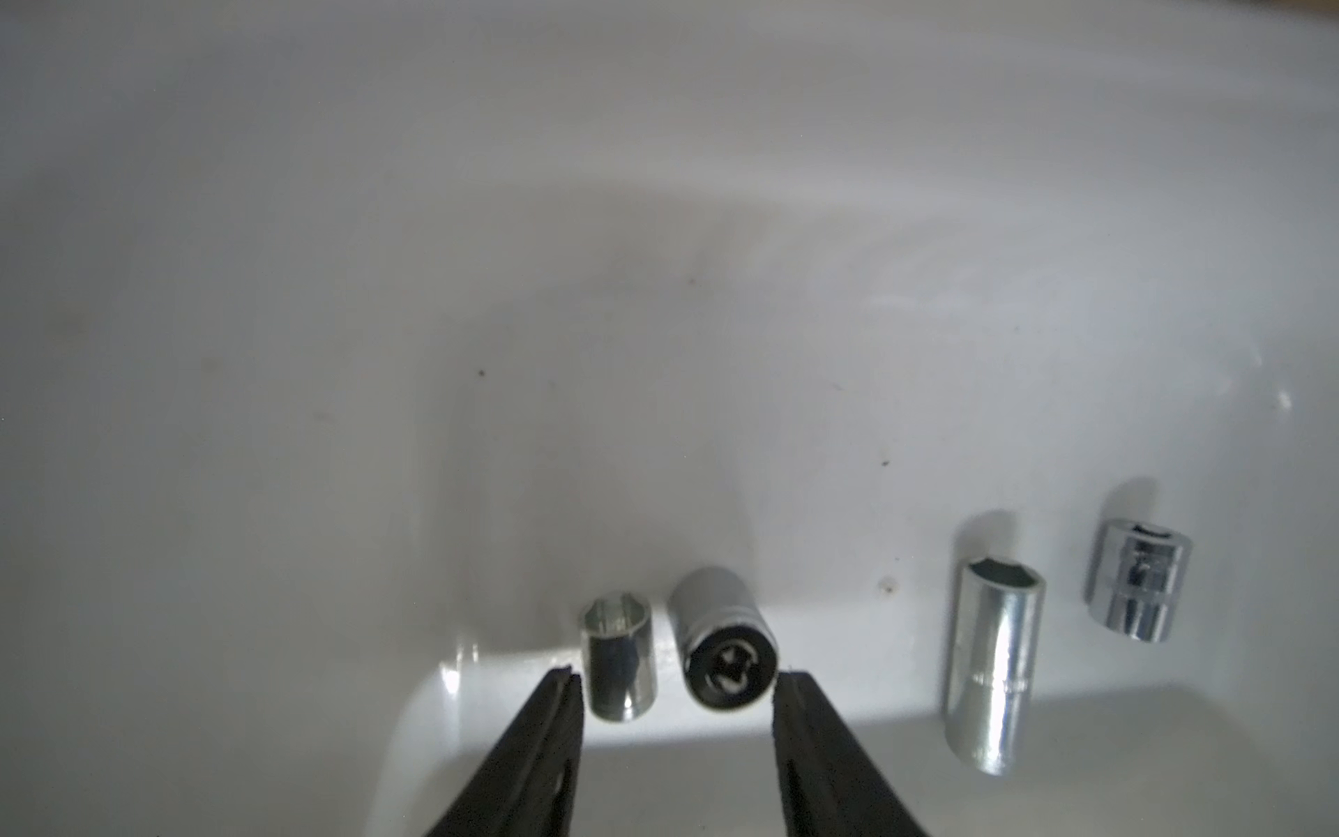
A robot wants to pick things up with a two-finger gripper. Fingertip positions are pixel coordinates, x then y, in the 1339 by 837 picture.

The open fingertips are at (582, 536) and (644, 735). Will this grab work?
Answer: Yes

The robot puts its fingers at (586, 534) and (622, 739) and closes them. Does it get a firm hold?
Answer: Yes

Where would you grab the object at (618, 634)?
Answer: [[592, 513], [640, 751]]

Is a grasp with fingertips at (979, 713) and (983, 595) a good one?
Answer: No

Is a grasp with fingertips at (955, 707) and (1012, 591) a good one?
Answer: No

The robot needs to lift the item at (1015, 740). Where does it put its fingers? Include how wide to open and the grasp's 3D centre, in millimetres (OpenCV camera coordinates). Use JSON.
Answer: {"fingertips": [[919, 663], [1041, 649]], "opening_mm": 36, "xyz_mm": [80, 56, 123]}

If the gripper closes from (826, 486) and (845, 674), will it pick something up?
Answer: No

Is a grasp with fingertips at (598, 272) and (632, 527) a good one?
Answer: No

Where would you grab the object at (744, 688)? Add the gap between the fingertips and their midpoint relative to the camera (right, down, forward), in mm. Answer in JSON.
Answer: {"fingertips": [[629, 651], [801, 582]], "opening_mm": 42, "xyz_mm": [9, 41, 107]}

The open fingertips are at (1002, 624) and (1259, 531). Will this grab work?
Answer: No

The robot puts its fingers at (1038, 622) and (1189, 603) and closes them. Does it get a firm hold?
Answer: Yes

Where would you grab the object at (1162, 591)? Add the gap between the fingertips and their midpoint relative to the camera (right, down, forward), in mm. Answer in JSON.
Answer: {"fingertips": [[1108, 642], [1147, 502]], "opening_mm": 39, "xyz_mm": [120, 37, 124]}

